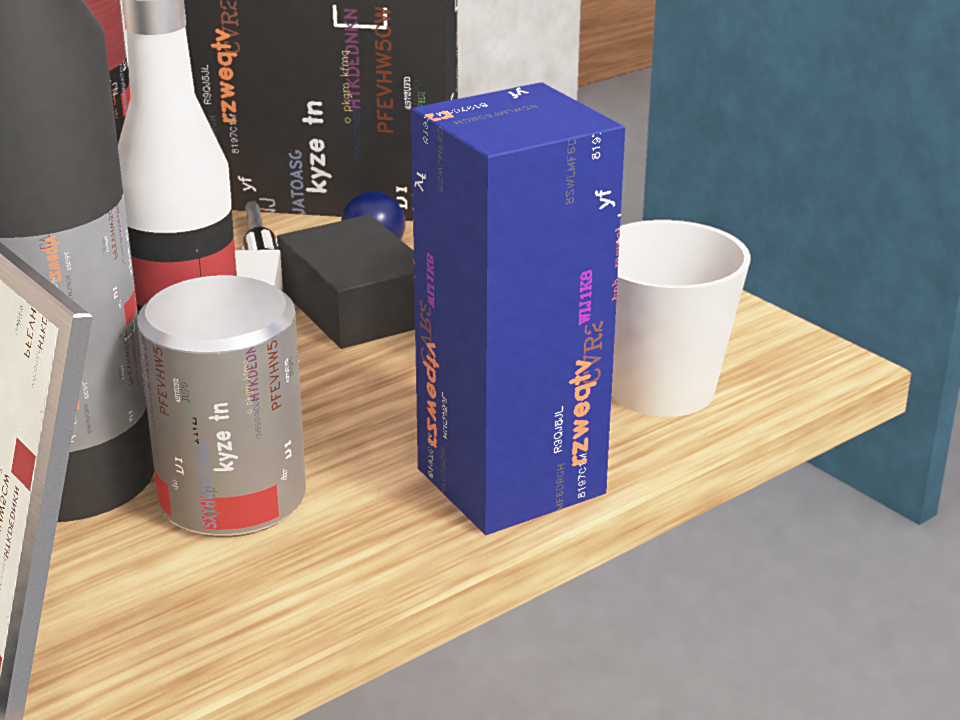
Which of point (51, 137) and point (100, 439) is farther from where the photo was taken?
point (100, 439)

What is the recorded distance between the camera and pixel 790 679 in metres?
1.94

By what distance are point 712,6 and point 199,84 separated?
1313mm

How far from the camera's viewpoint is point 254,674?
68.0 centimetres

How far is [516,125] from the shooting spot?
2.305ft

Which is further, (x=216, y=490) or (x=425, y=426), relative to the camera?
(x=425, y=426)

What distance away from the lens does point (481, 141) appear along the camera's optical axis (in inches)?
26.99

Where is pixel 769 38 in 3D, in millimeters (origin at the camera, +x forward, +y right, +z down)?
(2162, 399, -443)

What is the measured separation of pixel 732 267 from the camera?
866 mm

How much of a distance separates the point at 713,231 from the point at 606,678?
3.804ft

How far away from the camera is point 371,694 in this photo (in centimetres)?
191.1

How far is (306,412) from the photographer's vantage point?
2.853ft

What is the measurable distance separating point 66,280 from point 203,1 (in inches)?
14.70

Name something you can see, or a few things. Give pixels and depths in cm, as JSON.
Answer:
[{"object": "cup", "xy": [674, 320], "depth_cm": 82.7}]

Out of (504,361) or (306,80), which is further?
(306,80)

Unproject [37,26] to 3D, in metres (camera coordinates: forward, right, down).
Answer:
(0.670, -0.189, -0.142)

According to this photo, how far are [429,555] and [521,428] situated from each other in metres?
0.08

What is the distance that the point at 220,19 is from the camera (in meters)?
1.04
